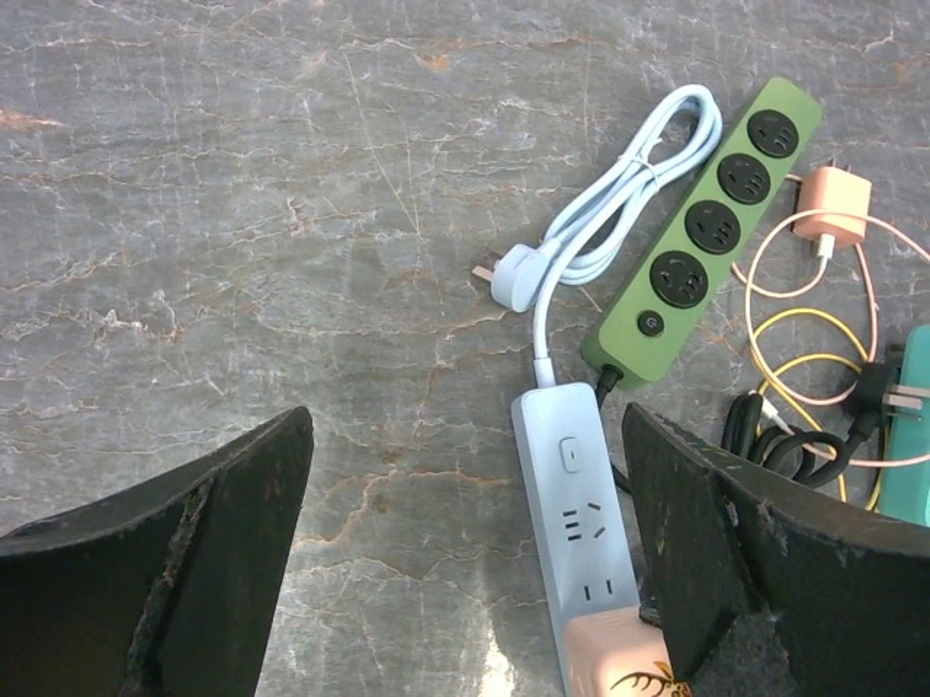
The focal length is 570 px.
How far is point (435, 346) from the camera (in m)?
0.330
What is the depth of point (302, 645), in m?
0.285
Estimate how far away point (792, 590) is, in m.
0.071
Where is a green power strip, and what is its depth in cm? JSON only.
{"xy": [711, 218], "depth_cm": 35.3}
